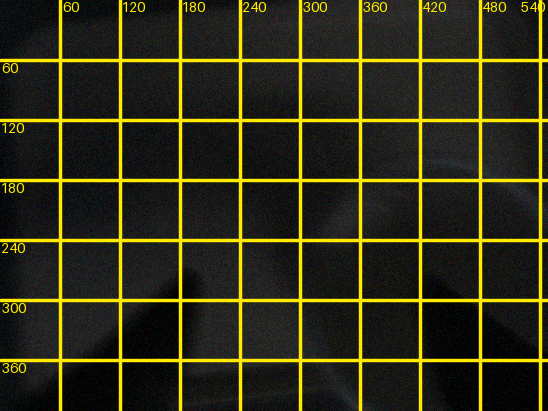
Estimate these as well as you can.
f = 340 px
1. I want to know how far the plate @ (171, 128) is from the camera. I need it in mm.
The scene depth at the plate @ (171, 128) is 190 mm.
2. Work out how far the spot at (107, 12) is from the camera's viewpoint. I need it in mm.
Relative to the camera, the spot at (107, 12) sits at a depth of 196 mm.
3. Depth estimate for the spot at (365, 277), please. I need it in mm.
Seen from the camera, the spot at (365, 277) lies at a depth of 184 mm.
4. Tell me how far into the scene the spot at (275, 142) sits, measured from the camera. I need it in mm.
From the lens, the spot at (275, 142) is about 191 mm away.
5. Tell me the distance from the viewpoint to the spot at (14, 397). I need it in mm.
From the lens, the spot at (14, 397) is about 168 mm away.
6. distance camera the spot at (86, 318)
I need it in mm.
The range from the camera to the spot at (86, 318) is 175 mm.
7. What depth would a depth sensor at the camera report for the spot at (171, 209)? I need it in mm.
The scene depth at the spot at (171, 209) is 185 mm.
